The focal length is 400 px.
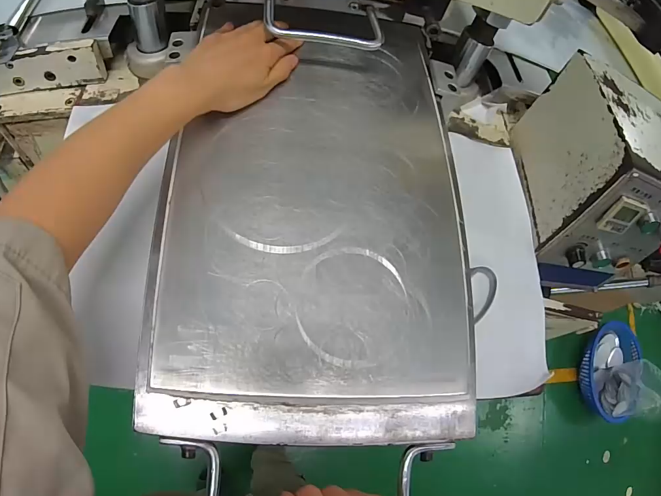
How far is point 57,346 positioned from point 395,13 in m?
0.420

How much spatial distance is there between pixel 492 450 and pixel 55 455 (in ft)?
5.003

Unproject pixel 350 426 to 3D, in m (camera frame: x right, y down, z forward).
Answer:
(0.017, 0.125, 0.266)

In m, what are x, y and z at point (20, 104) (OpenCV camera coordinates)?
(-0.372, -0.190, 0.366)

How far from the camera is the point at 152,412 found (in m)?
0.241

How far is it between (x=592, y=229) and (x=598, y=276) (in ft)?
0.526

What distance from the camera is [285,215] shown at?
1.014 feet

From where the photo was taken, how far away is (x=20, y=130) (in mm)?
391

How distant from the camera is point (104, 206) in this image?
21.4 cm

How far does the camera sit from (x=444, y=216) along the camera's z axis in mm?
340

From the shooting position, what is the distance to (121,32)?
0.407 meters

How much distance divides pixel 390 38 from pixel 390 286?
0.990 feet

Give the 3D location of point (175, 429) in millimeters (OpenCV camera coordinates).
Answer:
(-103, 124, 240)

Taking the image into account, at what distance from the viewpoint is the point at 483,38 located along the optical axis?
392 mm

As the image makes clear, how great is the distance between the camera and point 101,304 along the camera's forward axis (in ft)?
0.993

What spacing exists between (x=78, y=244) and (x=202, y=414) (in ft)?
0.459

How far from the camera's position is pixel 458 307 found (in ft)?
1.026

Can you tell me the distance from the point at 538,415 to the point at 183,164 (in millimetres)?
1587
